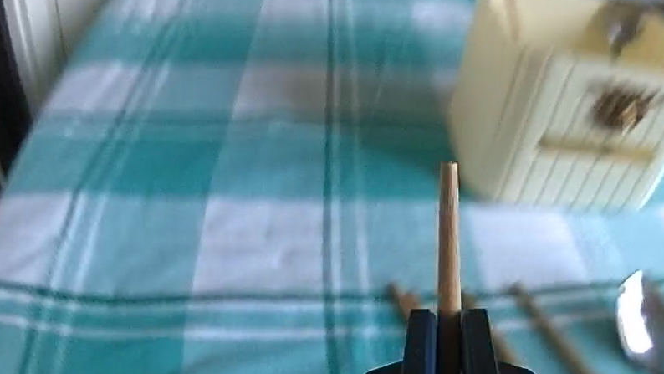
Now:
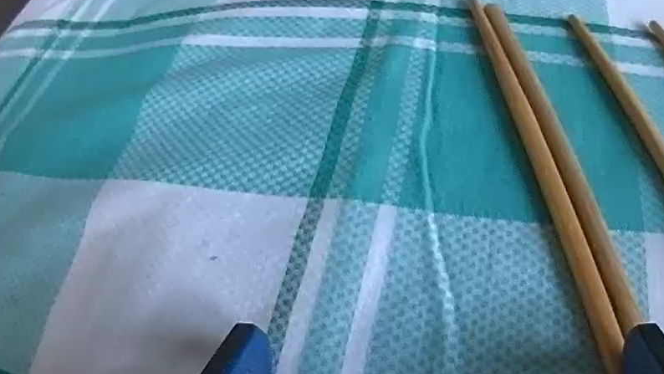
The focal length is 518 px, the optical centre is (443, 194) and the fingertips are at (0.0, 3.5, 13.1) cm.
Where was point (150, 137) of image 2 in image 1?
out of view
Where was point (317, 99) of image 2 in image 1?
out of view
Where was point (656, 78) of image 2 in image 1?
[522, 330]
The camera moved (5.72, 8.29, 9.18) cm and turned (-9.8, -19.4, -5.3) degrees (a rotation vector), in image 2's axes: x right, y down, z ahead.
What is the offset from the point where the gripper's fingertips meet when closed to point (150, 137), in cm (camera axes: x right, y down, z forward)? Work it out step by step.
In image 1: out of view, so can't triangulate
Depth ≈ 16.0 cm
Right of the camera ≈ -10.3 cm
Down from the camera ≈ -2.0 cm
From the fingertips = (right, down, depth) − fingertips = (-10.3, -2.0, 16.0) − (0.0, 3.5, 13.1) = (-10.3, -5.5, 2.9) cm
Between the fingers? no
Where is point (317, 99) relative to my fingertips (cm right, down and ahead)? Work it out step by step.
In image 1: out of view, so can't triangulate
Depth ≈ 17.0 cm
Right of the camera ≈ -4.3 cm
Down from the camera ≈ -3.2 cm
From the fingertips = (right, down, depth) − fingertips = (-4.3, -3.2, 17.0) − (0.0, 3.5, 13.1) = (-4.3, -6.7, 3.9) cm
Between the fingers? no
